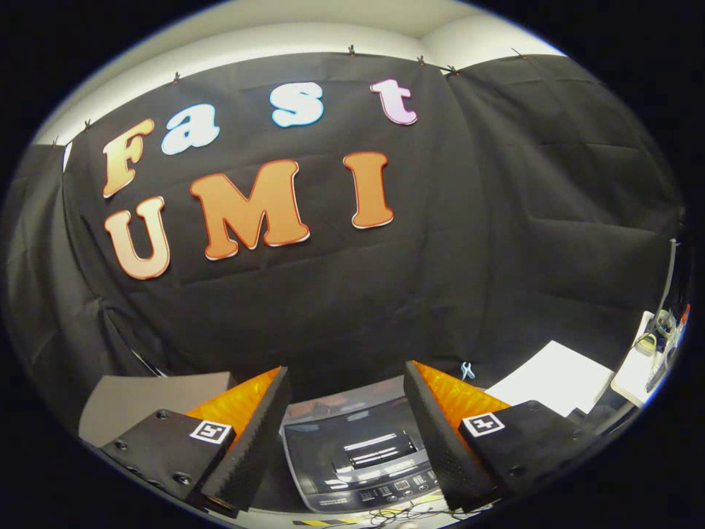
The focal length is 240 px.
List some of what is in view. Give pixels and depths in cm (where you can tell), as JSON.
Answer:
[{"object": "grey board", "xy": [147, 401]}, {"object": "black cloth wall", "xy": [530, 220], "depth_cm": 76.1}, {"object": "small pale clip", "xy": [468, 370], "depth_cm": 110.0}, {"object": "white worktop", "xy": [632, 374]}, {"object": "white sheet", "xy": [551, 381]}]

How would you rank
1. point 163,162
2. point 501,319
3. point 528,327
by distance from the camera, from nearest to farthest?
point 163,162, point 528,327, point 501,319

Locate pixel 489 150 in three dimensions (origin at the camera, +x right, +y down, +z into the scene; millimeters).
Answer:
(604, -581, 816)

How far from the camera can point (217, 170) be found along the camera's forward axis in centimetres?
68.7

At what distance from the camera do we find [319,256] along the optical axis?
0.848 m

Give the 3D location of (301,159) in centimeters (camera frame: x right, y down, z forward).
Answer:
(-17.4, -42.1, 75.5)

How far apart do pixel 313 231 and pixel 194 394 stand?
26.56 inches

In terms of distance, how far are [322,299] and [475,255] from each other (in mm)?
685

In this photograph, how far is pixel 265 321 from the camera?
852 mm

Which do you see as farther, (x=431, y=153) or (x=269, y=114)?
(x=431, y=153)

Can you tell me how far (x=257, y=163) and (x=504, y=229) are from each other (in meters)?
1.002

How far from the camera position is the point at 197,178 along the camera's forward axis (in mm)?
675

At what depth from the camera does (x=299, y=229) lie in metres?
0.808

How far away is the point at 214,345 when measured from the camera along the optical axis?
832 mm

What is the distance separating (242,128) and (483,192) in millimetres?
1022

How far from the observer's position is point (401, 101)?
0.777 meters

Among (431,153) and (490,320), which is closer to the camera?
(431,153)

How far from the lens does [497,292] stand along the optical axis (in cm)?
93.8
